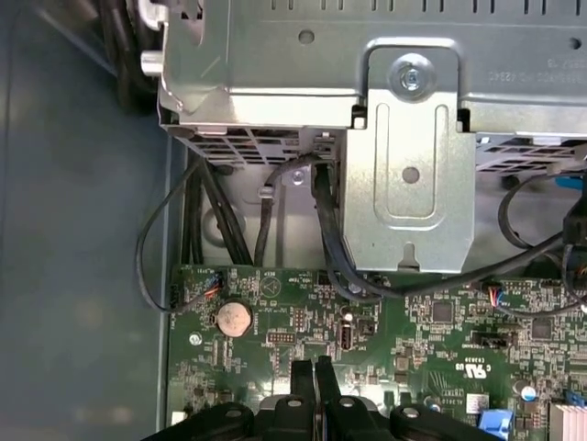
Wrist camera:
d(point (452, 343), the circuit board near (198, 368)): 15.2 cm
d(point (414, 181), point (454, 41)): 5.4 cm
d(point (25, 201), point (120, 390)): 10.5 cm
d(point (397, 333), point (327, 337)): 4.1 cm
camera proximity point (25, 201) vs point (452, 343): point (25, 201)
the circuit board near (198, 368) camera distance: 21.8 cm
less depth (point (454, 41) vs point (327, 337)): point (454, 41)
